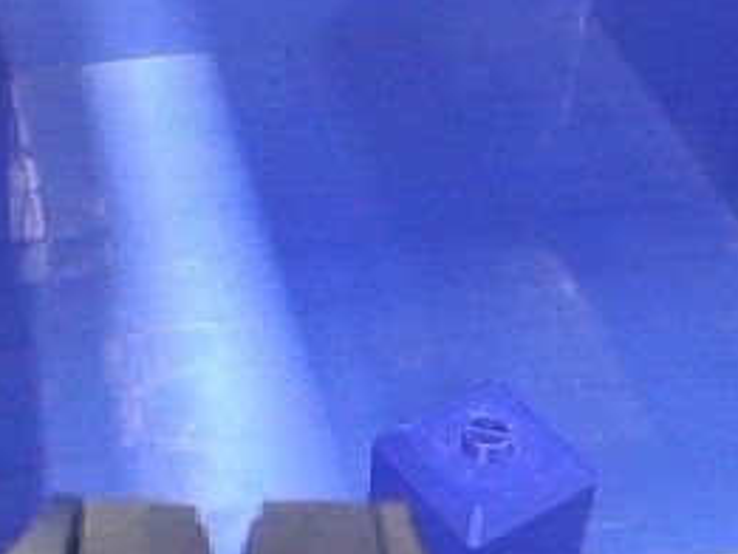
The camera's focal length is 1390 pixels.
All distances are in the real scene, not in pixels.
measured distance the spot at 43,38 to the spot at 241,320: 196 mm
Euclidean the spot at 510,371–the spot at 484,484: 140 mm
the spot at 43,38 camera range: 640 mm
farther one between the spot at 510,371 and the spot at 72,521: the spot at 510,371
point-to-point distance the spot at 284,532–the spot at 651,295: 457 mm
